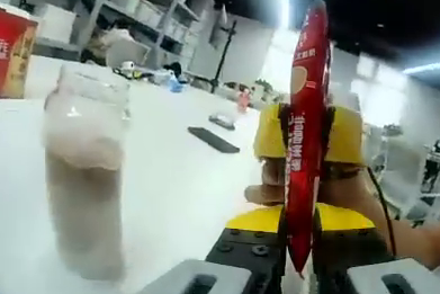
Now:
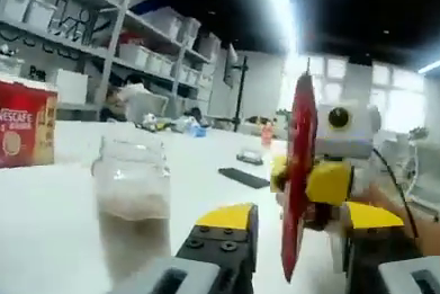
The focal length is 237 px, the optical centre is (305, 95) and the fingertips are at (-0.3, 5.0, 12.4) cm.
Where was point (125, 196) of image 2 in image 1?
[76, 137]
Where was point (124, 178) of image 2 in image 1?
[78, 116]
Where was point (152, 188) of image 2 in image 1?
[106, 131]
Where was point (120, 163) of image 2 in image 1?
[77, 99]
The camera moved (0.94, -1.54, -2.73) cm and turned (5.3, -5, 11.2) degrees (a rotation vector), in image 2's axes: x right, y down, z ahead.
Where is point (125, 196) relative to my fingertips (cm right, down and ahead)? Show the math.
Match in image 1: (76, 137)
Lens distortion: too large to triangulate
Estimated depth ≈ 13.0 cm
Right of the camera ≈ -13.9 cm
Down from the camera ≈ 7.8 cm
Offset = (right, down, depth) - fingertips = (-13.9, 7.8, 13.0) - (-0.3, 5.0, 12.4) = (-13.6, 2.8, 0.6) cm
Between the fingers? no
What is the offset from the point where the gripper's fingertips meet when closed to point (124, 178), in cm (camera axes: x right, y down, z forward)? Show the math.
Match in image 1: (78, 116)
Lens distortion: too large to triangulate
Estimated depth ≈ 13.5 cm
Right of the camera ≈ -14.1 cm
Down from the camera ≈ 6.5 cm
Offset = (right, down, depth) - fingertips = (-14.1, 6.5, 13.5) - (-0.3, 5.0, 12.4) = (-13.8, 1.5, 1.1) cm
Between the fingers? no
